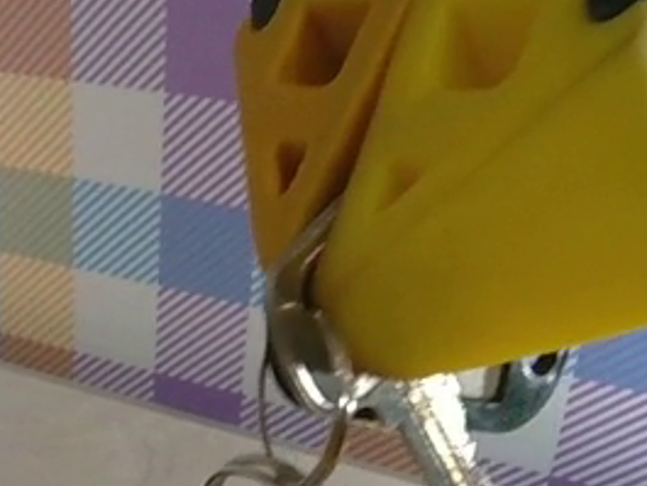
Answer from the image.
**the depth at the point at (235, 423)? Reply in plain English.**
The range from the camera to the point at (235, 423) is 88.1cm.

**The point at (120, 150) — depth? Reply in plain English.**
From where the picture was taken, the point at (120, 150) is about 82.6cm away.

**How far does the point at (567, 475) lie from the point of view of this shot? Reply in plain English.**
From where the picture was taken, the point at (567, 475) is about 80.1cm away.

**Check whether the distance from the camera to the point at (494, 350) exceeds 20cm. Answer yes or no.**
No

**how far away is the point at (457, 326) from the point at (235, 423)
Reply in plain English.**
The distance separating the point at (235, 423) and the point at (457, 326) is roughly 80.7cm.

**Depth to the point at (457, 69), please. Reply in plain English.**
The point at (457, 69) is at a depth of 9.6cm.

